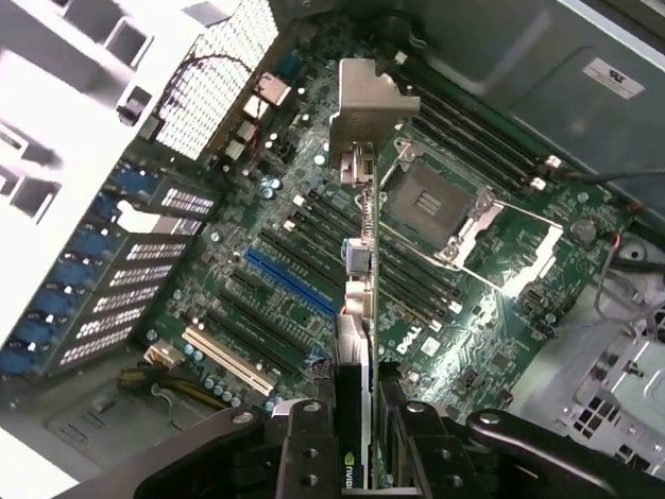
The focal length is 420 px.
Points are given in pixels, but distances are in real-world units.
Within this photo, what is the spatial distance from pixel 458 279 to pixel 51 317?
0.285 m

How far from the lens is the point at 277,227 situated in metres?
0.344

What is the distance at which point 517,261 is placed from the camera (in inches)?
13.29

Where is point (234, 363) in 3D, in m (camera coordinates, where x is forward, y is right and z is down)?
(0.335, -0.079, 0.092)

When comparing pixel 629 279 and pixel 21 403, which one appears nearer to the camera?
pixel 21 403

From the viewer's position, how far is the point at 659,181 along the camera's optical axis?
286mm

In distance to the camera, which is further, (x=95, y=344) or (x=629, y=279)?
(x=629, y=279)

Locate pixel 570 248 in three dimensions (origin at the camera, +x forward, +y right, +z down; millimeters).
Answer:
(335, 192, 0)

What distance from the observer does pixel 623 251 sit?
13.68 inches

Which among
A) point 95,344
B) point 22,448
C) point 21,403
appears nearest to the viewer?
point 22,448

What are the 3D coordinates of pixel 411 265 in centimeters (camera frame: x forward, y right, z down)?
(33.8, 6.4, 1.3)

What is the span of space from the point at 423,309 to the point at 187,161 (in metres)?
0.213

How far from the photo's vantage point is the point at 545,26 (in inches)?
8.85

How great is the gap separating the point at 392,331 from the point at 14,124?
0.379m

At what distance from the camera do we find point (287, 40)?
0.322m

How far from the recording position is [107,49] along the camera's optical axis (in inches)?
12.93

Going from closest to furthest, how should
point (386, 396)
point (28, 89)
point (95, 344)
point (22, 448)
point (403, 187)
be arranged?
point (386, 396) < point (22, 448) < point (95, 344) < point (403, 187) < point (28, 89)

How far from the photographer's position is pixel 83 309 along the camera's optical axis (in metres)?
0.246

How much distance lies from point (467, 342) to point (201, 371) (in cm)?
22.3

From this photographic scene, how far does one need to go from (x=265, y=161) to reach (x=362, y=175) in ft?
0.691

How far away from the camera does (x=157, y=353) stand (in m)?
0.329

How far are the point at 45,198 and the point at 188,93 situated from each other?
192mm

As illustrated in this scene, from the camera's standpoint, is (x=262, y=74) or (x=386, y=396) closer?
(x=386, y=396)
